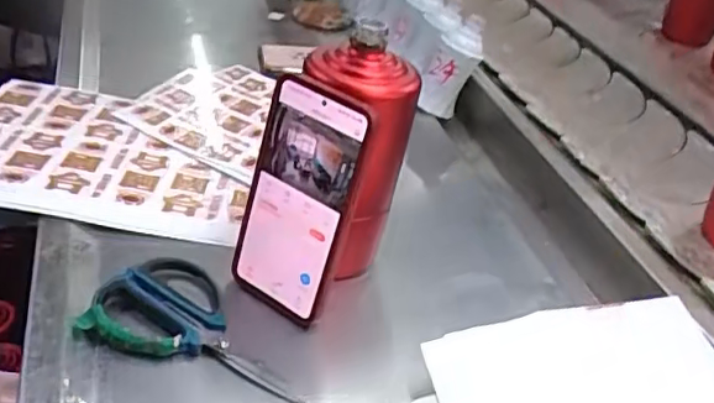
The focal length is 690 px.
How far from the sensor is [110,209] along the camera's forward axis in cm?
57.4

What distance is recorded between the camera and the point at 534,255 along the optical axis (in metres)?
0.65

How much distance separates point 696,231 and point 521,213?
6.45 inches

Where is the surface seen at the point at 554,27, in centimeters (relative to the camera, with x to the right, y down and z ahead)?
(30.6, -27.0, 108.1)

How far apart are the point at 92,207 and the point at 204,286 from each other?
0.12 metres

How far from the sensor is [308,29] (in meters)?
1.03

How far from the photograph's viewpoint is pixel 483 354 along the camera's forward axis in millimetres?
483

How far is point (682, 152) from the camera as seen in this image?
2.574 ft

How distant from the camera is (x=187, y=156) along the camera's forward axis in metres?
0.67

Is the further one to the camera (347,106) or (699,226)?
(699,226)

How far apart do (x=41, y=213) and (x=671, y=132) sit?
2.243 feet

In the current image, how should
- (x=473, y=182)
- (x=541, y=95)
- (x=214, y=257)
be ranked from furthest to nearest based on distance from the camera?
1. (x=541, y=95)
2. (x=473, y=182)
3. (x=214, y=257)

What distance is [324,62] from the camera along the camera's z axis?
0.50 m

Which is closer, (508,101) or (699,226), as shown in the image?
(699,226)

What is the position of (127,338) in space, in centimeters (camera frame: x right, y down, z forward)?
(-15.4, 9.2, 46.6)

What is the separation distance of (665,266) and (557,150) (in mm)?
181

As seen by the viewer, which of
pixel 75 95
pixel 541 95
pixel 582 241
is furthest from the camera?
pixel 541 95

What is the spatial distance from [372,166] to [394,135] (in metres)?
0.03

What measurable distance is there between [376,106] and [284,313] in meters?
0.17

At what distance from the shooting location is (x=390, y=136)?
0.49 m

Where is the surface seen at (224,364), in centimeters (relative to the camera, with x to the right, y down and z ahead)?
(-8.9, 10.9, 46.5)

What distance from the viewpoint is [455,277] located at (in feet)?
2.00

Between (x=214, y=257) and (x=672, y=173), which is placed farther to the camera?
(x=672, y=173)
